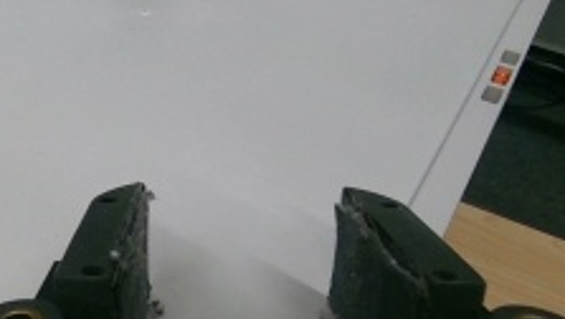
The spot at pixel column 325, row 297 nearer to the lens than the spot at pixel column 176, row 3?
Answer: Yes.
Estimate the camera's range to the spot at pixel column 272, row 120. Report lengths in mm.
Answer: 162
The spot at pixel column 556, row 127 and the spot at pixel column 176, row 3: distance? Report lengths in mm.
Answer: 1683
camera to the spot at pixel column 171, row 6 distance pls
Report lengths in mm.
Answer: 209
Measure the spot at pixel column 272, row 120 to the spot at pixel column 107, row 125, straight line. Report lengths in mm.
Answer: 47
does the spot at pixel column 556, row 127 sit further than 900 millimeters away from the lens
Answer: Yes.
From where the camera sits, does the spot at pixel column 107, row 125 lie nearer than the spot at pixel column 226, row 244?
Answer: No.
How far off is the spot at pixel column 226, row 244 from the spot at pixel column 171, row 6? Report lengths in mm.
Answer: 119
